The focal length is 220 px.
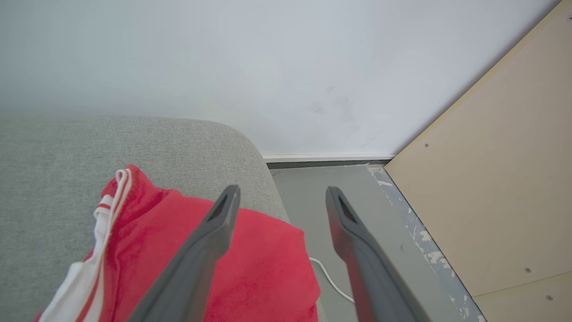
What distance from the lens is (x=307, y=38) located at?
43.1cm

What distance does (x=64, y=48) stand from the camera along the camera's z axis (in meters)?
0.312

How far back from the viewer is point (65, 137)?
251mm

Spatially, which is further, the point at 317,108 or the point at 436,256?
the point at 436,256

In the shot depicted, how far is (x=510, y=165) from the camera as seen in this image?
2.004 ft

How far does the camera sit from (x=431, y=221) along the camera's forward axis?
865mm

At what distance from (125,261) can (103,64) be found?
33.4 cm

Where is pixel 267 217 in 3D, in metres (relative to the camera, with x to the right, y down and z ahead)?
(-0.021, 0.069, 0.273)

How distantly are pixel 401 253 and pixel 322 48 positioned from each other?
0.755m

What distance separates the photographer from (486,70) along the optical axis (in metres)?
0.682

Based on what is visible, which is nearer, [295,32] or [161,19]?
[161,19]

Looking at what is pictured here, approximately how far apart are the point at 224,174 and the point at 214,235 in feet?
0.795

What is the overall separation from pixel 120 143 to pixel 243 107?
11.17 inches

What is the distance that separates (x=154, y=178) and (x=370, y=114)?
2.106 ft

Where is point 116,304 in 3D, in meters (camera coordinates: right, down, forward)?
(-0.135, 0.115, 0.171)

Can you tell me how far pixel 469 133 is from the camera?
0.747m

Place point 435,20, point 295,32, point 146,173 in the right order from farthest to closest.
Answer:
point 435,20 → point 295,32 → point 146,173

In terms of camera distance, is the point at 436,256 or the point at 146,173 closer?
the point at 146,173

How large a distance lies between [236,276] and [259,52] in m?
0.384

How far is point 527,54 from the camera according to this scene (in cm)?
60.3

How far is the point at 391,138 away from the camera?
87.2 cm

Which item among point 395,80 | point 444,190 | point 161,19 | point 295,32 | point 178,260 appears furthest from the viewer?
point 444,190

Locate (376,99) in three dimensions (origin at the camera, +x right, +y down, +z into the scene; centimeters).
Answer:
(27.2, -18.4, 65.4)
